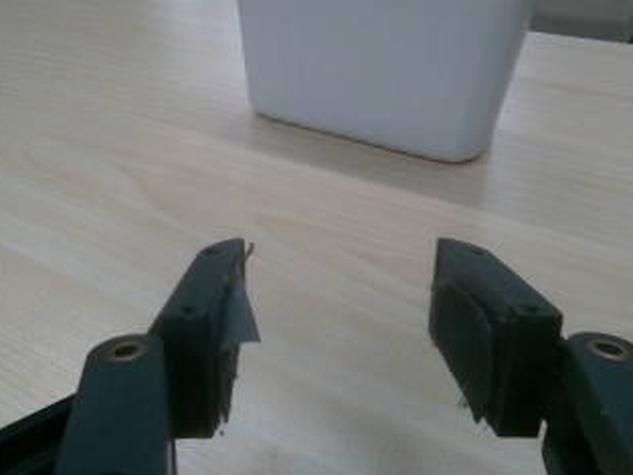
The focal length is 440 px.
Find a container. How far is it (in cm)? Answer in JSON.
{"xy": [383, 73], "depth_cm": 21.4}
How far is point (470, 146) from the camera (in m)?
0.222
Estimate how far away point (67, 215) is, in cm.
20.8
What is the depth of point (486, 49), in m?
0.187
